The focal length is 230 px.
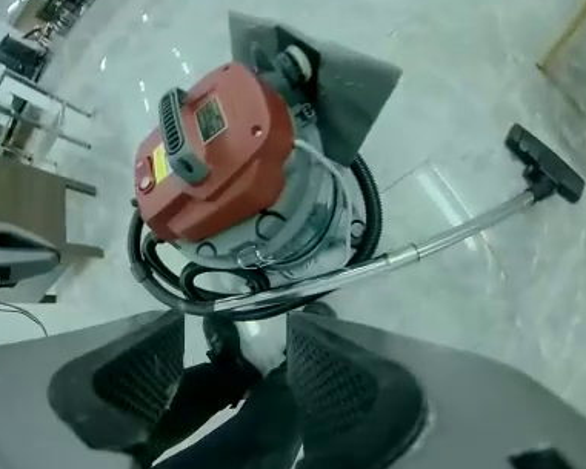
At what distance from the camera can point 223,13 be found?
34.12 inches

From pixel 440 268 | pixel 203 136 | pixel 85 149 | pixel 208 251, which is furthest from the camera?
pixel 85 149

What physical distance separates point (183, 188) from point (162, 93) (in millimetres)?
1075

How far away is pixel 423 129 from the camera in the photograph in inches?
22.39

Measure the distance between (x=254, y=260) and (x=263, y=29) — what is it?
0.338 metres

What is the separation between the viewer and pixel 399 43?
600 millimetres

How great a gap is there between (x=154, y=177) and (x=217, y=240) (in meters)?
0.126

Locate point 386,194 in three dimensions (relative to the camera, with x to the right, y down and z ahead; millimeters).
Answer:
(238, -95, 585)

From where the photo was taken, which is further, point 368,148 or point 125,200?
point 125,200

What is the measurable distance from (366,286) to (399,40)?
29.55 inches

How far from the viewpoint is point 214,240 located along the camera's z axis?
31.2 cm

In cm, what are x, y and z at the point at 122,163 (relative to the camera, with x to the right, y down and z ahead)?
(-86.5, -35.3, 94.3)

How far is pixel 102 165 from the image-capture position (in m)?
1.010

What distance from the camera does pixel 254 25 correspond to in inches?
10.22

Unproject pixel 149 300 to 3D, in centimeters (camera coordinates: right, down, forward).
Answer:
(-53.0, 27.2, 77.5)

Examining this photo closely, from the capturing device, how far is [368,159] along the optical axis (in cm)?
60.6

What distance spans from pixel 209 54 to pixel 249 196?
1046mm

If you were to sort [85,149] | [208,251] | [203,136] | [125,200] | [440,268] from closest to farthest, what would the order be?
1. [203,136]
2. [208,251]
3. [440,268]
4. [125,200]
5. [85,149]

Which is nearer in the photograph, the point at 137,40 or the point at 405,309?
the point at 405,309

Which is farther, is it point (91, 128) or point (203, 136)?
point (91, 128)

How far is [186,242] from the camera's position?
0.322 metres

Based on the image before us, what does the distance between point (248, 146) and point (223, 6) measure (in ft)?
4.407

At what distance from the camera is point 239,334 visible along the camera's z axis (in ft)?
2.152
